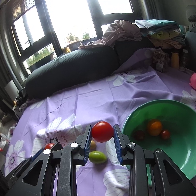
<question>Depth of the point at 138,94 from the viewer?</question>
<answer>32.5 cm</answer>
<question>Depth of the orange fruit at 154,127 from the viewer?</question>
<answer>18.6 cm</answer>
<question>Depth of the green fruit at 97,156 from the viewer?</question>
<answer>18.2 cm</answer>
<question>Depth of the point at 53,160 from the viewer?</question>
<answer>5.9 cm</answer>
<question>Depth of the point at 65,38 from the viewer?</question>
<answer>105.5 cm</answer>
